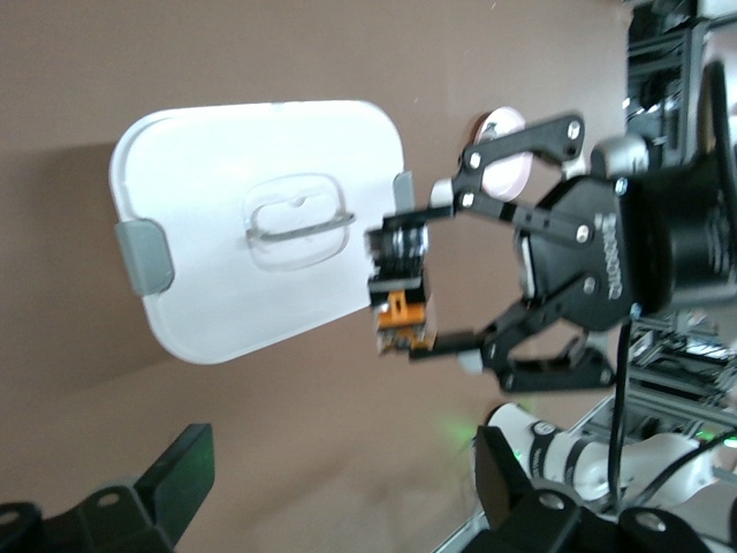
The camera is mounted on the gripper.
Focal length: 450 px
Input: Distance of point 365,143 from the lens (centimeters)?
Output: The camera is 52.2 cm from point 365,143.
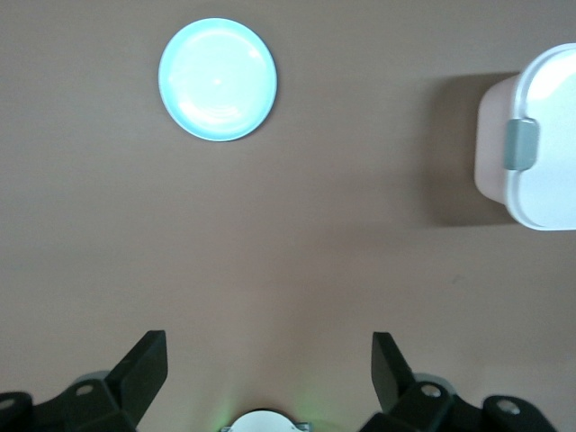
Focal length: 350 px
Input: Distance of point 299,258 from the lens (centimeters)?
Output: The camera is 63.9 cm from point 299,258.
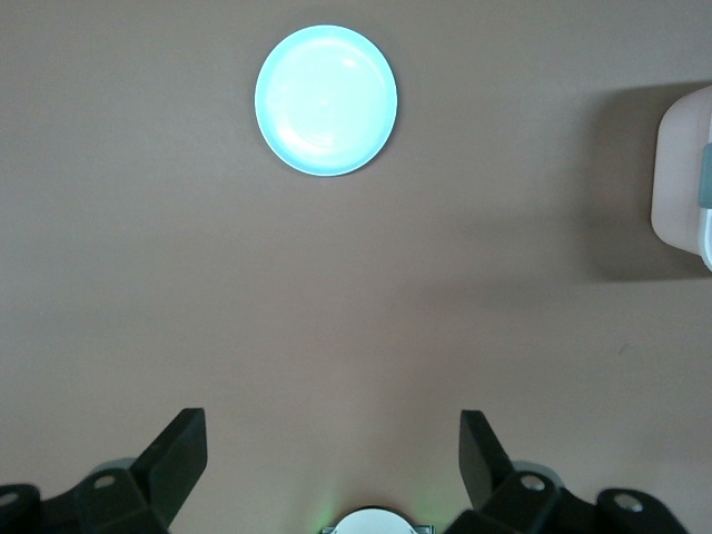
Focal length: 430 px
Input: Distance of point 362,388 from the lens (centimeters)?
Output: The camera is 66.2 cm from point 362,388.
